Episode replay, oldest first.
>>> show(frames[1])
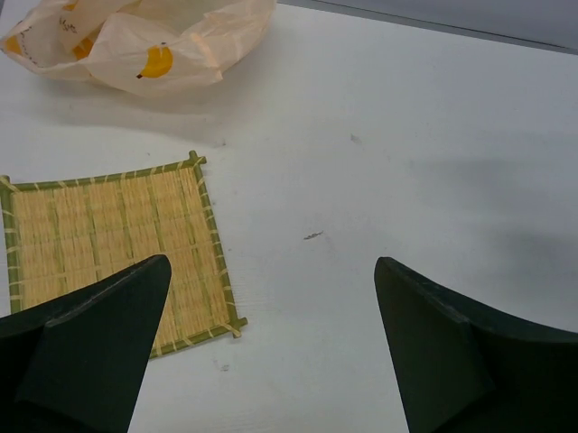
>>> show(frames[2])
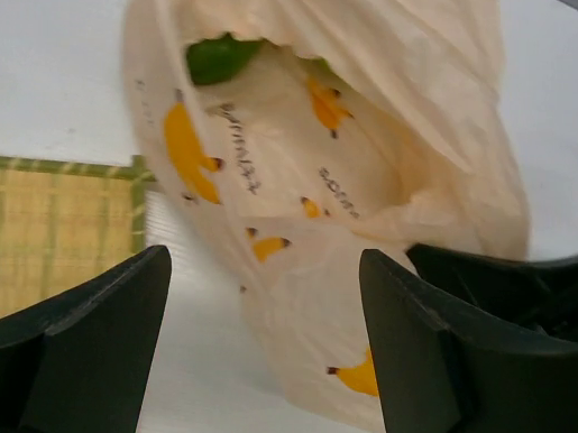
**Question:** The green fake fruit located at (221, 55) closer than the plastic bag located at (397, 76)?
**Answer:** No.

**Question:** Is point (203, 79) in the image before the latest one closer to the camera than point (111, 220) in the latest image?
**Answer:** No.

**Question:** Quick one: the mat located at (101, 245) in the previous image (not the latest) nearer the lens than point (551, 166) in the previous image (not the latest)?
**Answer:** Yes.

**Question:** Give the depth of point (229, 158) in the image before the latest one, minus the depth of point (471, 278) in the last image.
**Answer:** 174 mm.

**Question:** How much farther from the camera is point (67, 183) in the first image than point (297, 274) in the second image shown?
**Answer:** 143 mm.

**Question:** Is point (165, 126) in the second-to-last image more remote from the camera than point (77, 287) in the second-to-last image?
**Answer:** Yes.

